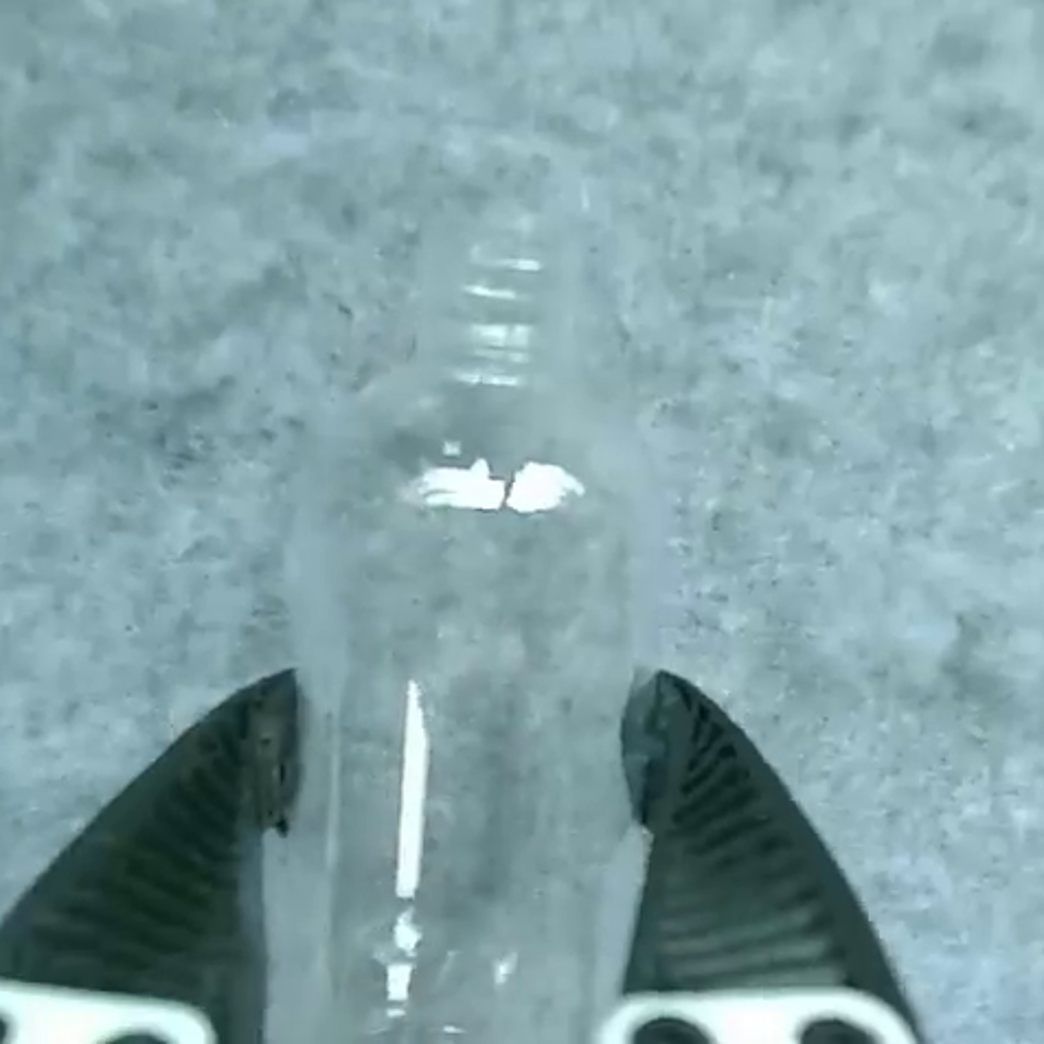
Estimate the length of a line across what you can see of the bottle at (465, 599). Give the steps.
Actual size ≈ 4.5 cm
Opposite edges: (294, 599), (639, 599)
Size in the image = 639 - 294 = 345 px
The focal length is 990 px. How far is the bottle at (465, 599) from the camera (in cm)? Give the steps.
Distance from the camera = focal length · actual size / size in the image = 990 · 4.5 / 345 = 12.9 cm
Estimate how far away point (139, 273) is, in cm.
12.0
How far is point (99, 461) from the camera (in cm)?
12.4
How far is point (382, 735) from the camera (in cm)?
12.8
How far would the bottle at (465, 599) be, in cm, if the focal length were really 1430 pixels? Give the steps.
Distance from the camera = focal length · actual size / size in the image = 1430 · 4.5 / 345 = 18.7 cm
